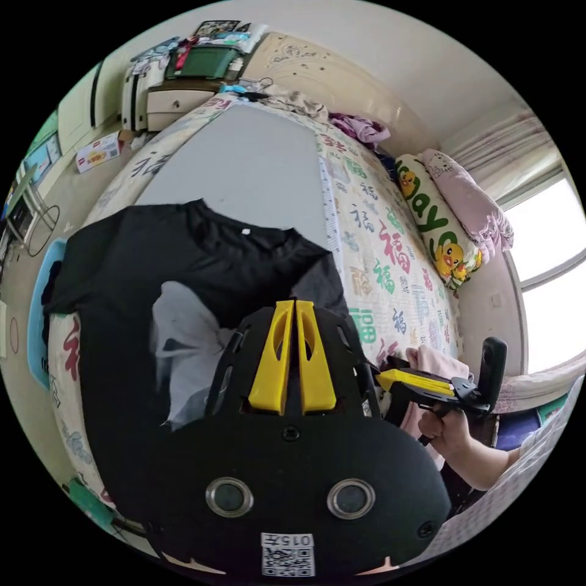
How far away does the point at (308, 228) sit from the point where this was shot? 0.433 m
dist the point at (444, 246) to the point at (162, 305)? 1.290 m
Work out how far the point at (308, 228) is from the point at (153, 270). 0.372 m
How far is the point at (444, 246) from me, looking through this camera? 0.768 m
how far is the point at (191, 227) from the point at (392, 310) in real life 0.613 m
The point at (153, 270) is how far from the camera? 0.240 m
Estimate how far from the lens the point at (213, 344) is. 0.261 m
